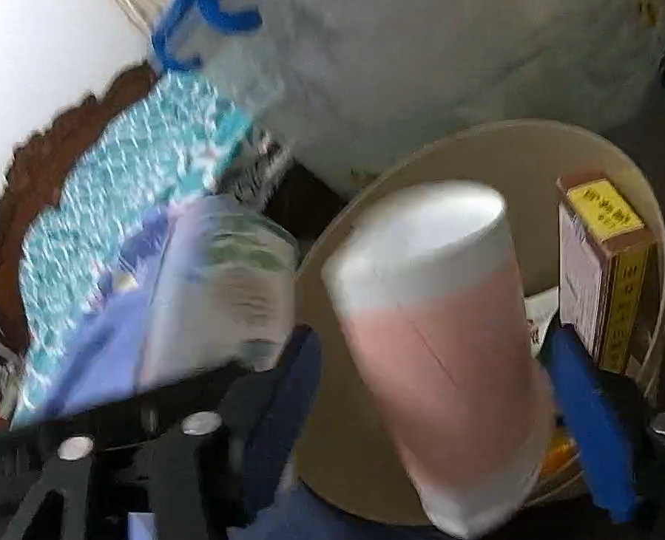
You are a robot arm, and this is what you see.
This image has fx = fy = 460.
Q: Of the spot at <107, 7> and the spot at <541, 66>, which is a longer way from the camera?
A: the spot at <107, 7>
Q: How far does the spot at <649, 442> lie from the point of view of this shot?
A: approximately 6.3 cm
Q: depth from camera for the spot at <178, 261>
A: approximately 40.3 cm
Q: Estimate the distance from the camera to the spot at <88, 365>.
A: approximately 52.1 cm
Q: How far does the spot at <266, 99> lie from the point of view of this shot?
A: approximately 38.8 cm
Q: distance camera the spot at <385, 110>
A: approximately 28.8 cm
